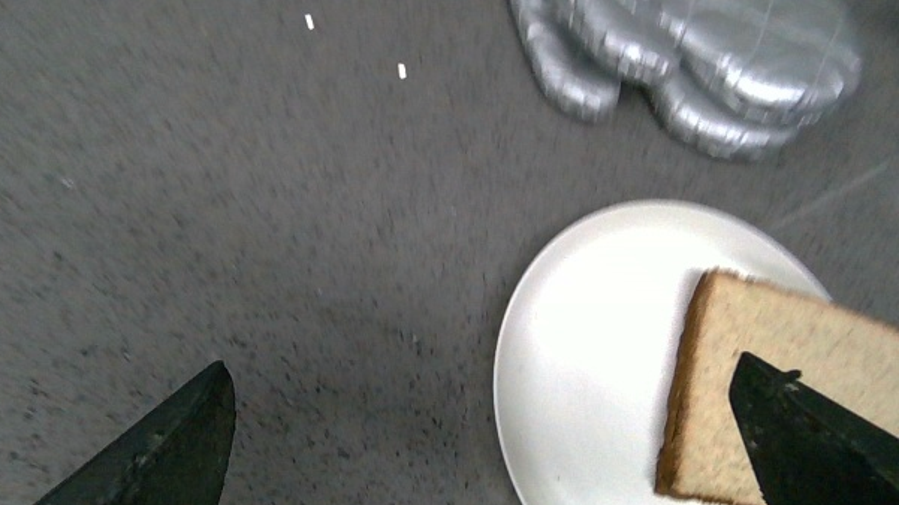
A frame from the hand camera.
Picture the camera frozen in place: which way must the bread at pixel <844, 351> move to reach the horizontal centre of the image?
Left.
Given the location of the white plate at pixel <591, 327>, what camera-frame translation (left/right, up/down, forward/back) would bring the bread at pixel <844, 351> to it? (Unit: mm)
Left 118 millimetres, up 11 millimetres, forward 6 millimetres.
